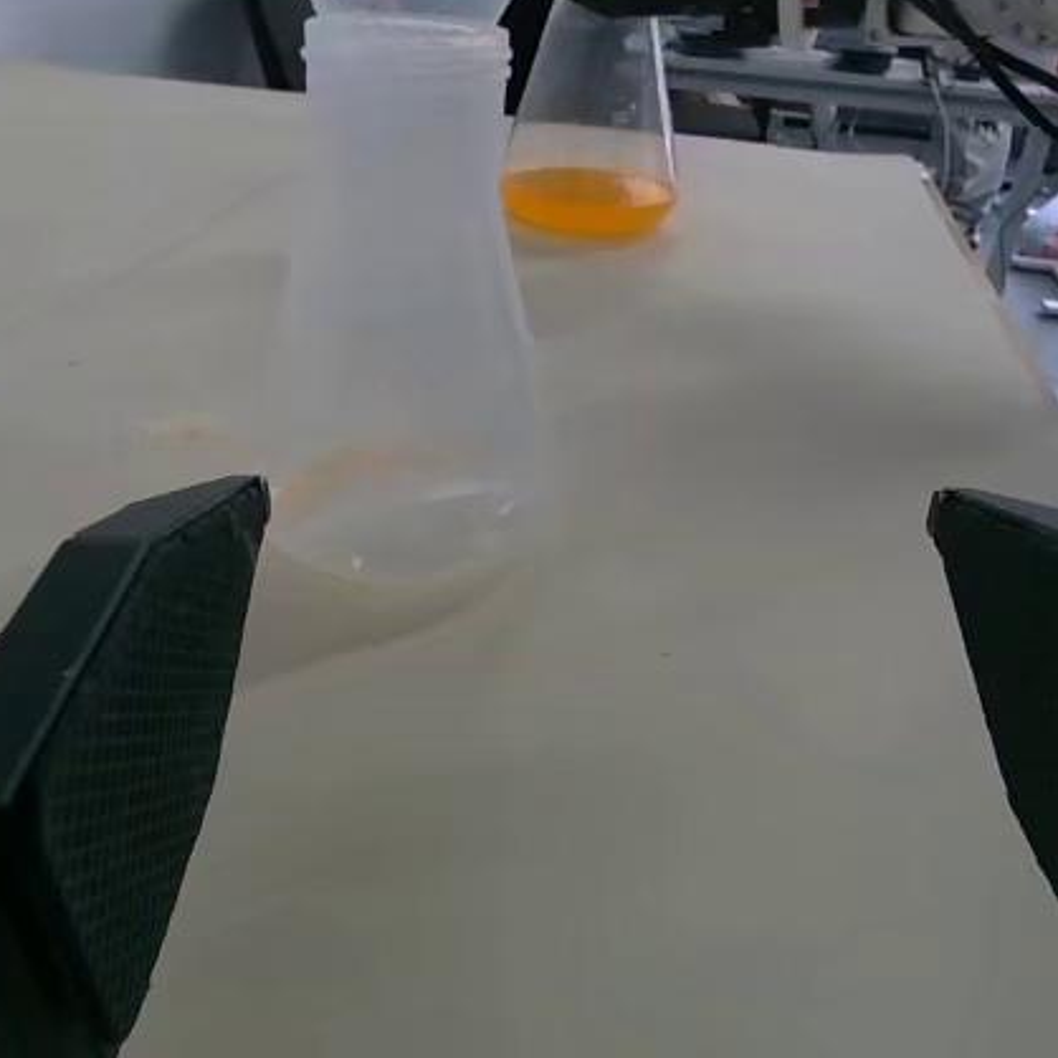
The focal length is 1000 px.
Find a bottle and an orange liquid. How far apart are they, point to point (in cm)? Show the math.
Bottle: at (593, 135), depth ≈ 45.1 cm
Orange liquid: at (598, 203), depth ≈ 46.9 cm
Difference in the image plane ≈ 2.7 cm
Depth difference = 46.9 - 45.1 = 1.8 cm
Total distance = sqrt(difference in the image plane^2 + depth difference^2) = sqrt(2.7^2 + 1.8^2) = 3.2 cm
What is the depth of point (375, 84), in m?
0.193
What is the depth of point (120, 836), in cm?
6.6
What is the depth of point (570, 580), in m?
0.258
